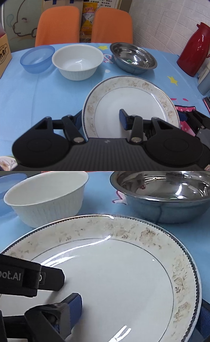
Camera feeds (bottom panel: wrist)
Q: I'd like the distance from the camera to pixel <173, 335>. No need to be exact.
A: Around 11 centimetres.
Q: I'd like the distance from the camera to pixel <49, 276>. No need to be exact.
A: Around 16 centimetres.
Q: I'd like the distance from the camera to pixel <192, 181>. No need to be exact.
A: Around 27 centimetres.
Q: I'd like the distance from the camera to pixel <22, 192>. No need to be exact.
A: Around 30 centimetres.
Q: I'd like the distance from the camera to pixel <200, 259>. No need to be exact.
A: Around 19 centimetres.
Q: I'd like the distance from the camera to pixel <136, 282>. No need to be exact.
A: Around 16 centimetres.
